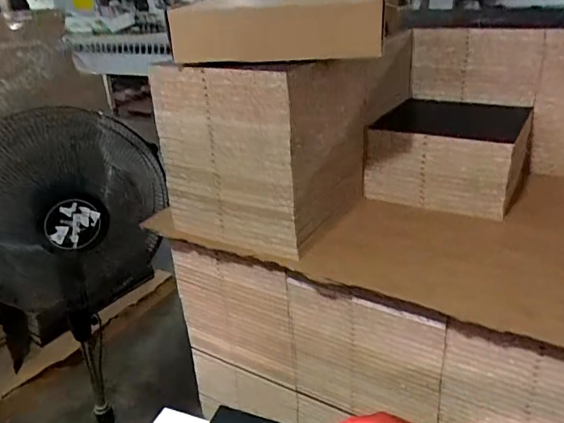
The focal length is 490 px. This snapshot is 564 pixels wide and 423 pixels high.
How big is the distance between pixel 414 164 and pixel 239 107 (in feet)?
1.227

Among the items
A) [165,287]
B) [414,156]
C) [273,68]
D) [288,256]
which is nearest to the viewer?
[273,68]

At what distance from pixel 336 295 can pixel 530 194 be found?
50.3 cm

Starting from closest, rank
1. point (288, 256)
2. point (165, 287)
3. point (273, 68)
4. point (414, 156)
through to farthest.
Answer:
point (273, 68) < point (288, 256) < point (414, 156) < point (165, 287)

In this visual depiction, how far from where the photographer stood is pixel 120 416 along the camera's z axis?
1.869m

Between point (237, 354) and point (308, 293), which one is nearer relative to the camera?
point (308, 293)

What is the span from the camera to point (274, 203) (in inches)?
32.10

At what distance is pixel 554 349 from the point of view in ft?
2.034

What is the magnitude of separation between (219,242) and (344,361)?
307mm

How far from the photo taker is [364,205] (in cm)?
95.8

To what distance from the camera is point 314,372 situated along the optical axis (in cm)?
90.6

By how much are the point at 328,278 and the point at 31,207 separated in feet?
2.240

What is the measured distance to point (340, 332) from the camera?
2.733 ft

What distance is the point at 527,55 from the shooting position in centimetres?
98.2

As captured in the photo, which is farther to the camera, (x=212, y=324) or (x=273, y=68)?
(x=212, y=324)

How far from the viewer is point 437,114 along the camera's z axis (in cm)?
120.3

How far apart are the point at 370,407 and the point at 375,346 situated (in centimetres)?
13.9

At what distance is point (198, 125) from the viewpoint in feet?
2.749

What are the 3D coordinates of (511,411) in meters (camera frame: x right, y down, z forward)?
(0.329, 0.287, 0.699)

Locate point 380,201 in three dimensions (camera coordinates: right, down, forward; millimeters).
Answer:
(197, -20, 979)

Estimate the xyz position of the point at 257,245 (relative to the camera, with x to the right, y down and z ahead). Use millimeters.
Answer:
(-43, 58, 843)

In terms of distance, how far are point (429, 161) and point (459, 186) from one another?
7.7cm
